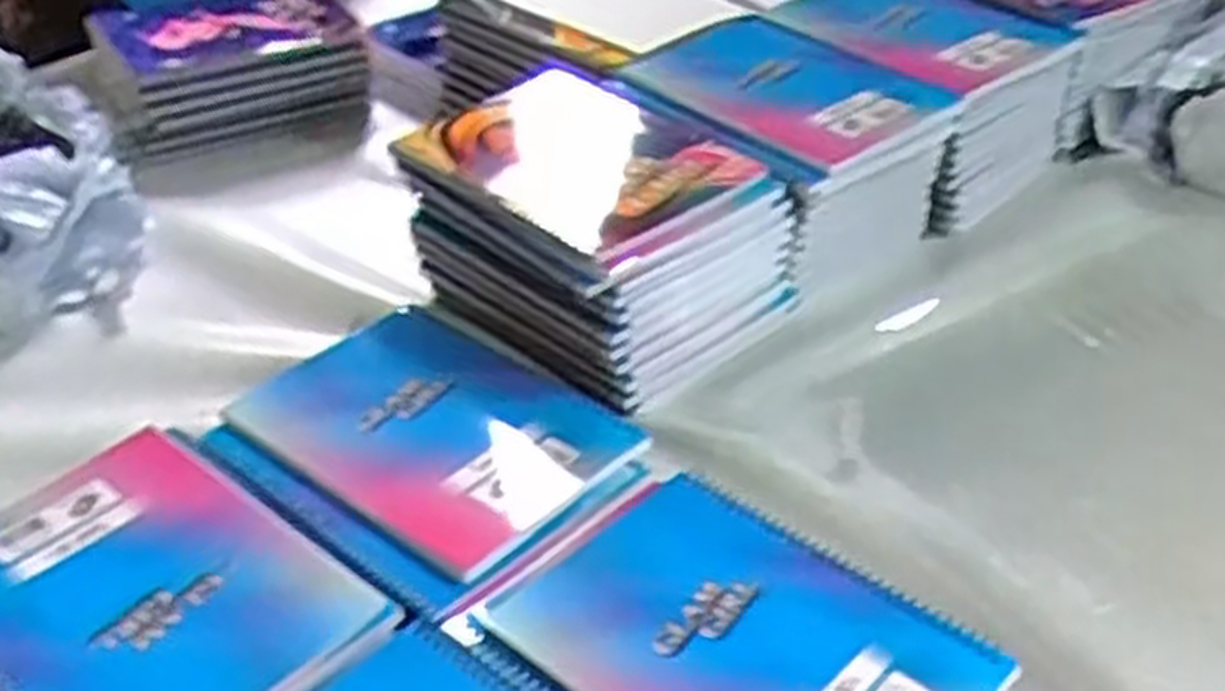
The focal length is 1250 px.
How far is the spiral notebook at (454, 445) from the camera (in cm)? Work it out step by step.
Opposite edges: (204, 437), (649, 445)
True size: about 24.7 cm
Size in the image = sqrt((649 - 204)^2 + (445 - 437)^2) = 445 px
Depth = focal length * true size / size in the image = 1250 * 24.7 / 445 = 69.4 cm
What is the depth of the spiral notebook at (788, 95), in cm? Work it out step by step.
Opposite edges: (664, 45), (942, 154)
True size: about 21.2 cm
Size in the image = sqrt((942 - 664)^2 + (154 - 45)^2) = 299 px
Depth = focal length * true size / size in the image = 1250 * 21.2 / 299 = 88.6 cm
